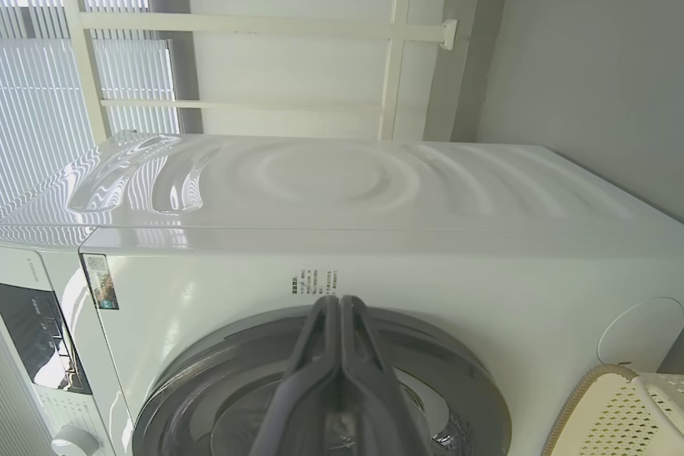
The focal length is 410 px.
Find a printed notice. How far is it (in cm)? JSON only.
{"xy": [316, 280], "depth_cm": 42.0}
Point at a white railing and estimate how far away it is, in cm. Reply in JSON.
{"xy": [393, 30], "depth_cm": 114.1}
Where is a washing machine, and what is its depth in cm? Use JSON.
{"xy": [157, 265], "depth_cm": 40.0}
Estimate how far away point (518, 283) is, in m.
0.436
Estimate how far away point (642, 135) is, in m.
0.582
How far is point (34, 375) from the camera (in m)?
0.490
